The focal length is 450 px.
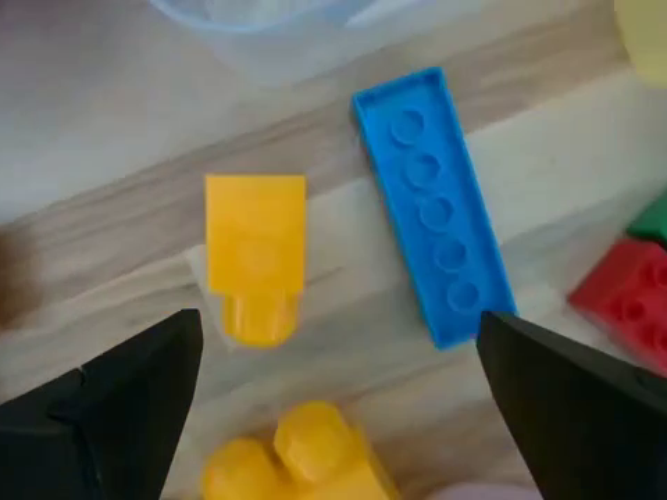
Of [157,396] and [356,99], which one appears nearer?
[157,396]

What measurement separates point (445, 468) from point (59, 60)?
0.220 metres

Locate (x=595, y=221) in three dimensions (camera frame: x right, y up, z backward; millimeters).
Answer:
(101, 11, -179)

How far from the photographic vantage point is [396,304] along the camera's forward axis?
0.178 m

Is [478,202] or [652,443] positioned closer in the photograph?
[652,443]

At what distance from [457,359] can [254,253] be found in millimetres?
96

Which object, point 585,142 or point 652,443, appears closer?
point 652,443

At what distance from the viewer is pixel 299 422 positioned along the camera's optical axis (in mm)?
161

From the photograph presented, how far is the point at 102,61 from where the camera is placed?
161 millimetres

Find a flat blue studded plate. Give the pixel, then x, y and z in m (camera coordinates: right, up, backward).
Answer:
(434,204), at (0.036, 0.016, -0.165)

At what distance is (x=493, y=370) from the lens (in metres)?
0.102

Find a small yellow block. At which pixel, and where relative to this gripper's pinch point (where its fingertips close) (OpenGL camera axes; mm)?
(254,253), offset (-28, 19, -28)

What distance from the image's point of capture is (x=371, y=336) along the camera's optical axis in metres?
0.179

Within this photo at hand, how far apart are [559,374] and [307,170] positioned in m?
0.115

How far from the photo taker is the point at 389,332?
7.06 inches

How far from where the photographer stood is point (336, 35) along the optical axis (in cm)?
16.5

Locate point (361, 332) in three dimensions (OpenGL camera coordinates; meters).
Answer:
(0.011, -0.033, -0.178)

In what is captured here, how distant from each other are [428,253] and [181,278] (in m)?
0.094

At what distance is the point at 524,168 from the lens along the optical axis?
0.175 metres
